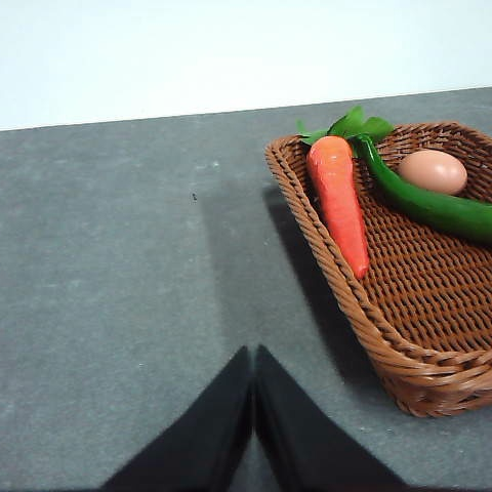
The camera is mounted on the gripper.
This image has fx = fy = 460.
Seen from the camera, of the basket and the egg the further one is the egg.
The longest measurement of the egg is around 2 inches.
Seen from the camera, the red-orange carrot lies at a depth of 14 inches.
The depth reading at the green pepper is 15 inches.
